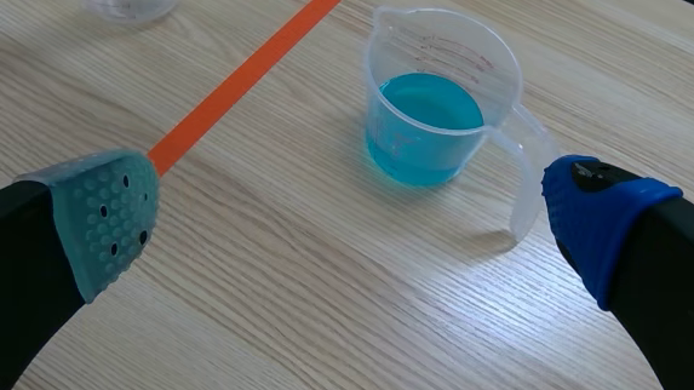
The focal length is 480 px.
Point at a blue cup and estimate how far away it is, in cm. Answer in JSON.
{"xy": [436, 103], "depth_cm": 33.9}
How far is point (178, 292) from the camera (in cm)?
27.3
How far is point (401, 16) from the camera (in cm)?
28.7
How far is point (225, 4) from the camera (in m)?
0.393
